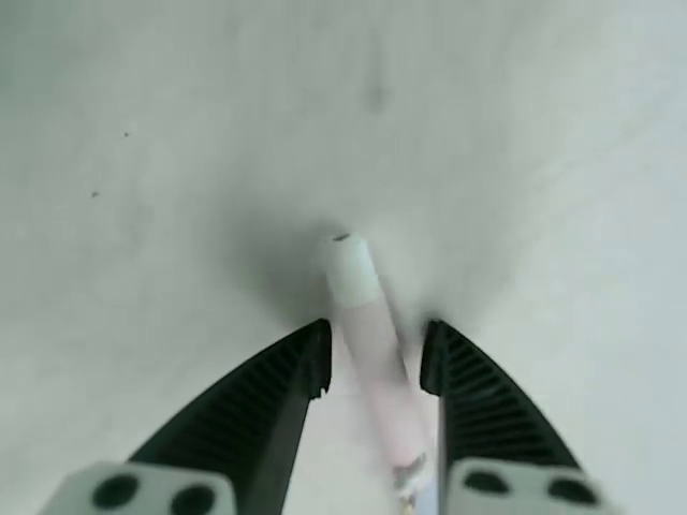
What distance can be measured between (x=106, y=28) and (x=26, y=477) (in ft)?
0.57

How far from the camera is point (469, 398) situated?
102 mm

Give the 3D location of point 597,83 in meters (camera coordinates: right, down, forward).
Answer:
(0.061, -0.044, 0.123)

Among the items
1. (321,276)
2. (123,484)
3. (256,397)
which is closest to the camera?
(123,484)

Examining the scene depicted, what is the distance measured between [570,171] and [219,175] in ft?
0.32

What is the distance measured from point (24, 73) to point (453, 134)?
0.11m

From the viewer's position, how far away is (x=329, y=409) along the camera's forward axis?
6.69 inches

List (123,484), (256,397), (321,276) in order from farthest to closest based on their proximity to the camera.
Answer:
(321,276) → (256,397) → (123,484)

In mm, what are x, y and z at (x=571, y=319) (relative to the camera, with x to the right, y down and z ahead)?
(69, 20, 155)

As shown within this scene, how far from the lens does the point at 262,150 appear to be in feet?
0.43

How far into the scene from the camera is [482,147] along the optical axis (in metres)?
0.13

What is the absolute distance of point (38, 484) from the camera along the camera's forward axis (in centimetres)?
19.0

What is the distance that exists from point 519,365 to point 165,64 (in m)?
0.14

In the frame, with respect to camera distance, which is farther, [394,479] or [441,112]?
[394,479]

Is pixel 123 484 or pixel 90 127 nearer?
pixel 123 484

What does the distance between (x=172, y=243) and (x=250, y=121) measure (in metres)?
0.04

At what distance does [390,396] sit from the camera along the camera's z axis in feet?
0.52

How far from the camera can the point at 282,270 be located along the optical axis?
149mm

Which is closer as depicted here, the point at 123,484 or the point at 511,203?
the point at 123,484

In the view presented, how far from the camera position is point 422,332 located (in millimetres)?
158

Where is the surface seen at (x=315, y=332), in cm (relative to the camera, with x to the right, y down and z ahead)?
(-1.1, 2.0, 13.3)

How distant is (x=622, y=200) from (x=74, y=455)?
20.9 cm

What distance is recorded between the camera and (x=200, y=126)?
0.13m
